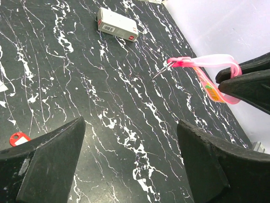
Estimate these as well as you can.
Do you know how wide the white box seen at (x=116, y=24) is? About 2.3 in
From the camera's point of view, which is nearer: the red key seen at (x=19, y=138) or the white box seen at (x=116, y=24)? The red key
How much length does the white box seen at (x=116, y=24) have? About 4.7 in
